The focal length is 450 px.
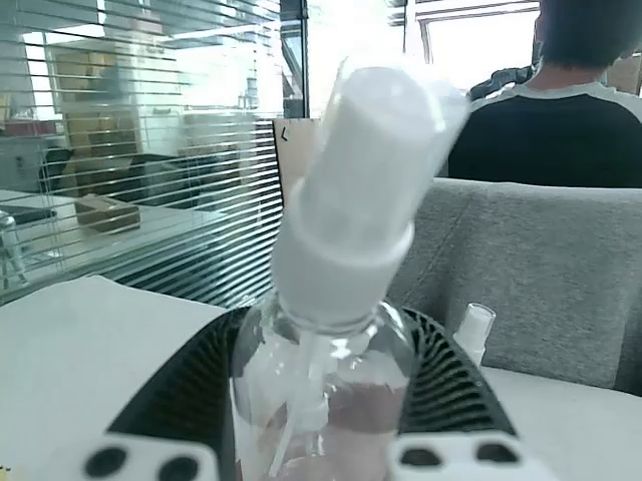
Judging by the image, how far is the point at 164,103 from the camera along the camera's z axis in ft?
3.481

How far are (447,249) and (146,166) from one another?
0.773 m

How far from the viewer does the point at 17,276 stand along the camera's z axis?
0.811 meters

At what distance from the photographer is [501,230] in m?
0.466

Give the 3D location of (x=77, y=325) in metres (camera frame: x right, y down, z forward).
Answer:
(-0.346, 0.130, 0.664)

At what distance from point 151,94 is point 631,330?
98.7 cm

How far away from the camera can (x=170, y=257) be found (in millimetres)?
1119

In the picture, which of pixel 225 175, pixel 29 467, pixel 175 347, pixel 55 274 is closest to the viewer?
pixel 29 467

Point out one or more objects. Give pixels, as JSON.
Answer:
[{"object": "bottle", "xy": [336, 332]}]

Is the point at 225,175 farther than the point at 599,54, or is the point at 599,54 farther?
the point at 225,175

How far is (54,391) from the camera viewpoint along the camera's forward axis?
0.505 meters

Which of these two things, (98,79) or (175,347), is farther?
(98,79)

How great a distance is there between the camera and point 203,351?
10.5cm

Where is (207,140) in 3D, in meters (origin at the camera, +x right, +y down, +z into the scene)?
(-0.282, -0.247, 1.184)

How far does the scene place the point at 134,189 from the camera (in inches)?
40.27

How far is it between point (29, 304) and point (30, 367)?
239 mm

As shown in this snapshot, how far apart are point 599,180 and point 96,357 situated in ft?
2.310

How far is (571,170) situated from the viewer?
0.644 metres
